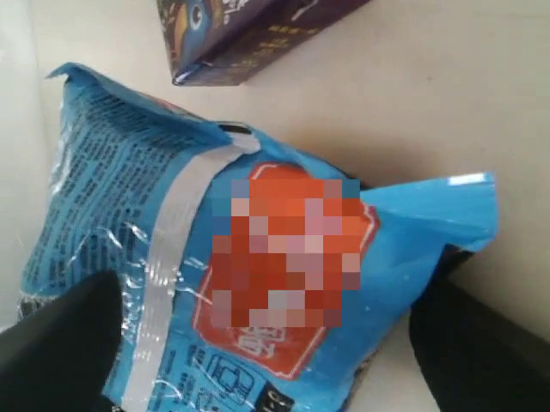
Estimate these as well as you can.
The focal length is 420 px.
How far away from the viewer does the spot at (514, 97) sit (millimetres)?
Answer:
It's 96 mm away.
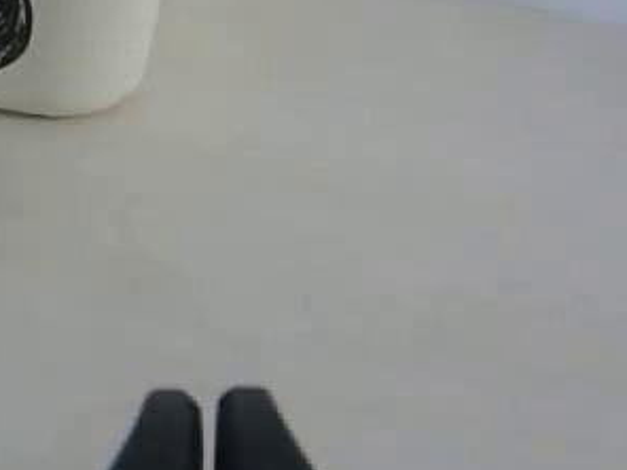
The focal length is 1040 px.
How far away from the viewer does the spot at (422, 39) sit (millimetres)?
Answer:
It's 632 mm away.
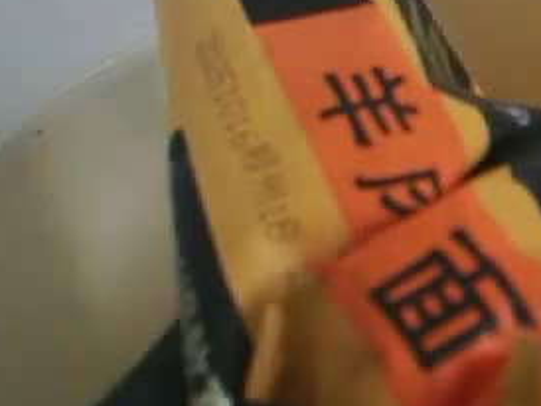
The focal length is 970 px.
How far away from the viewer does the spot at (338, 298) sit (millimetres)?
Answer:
It's 73 mm away.
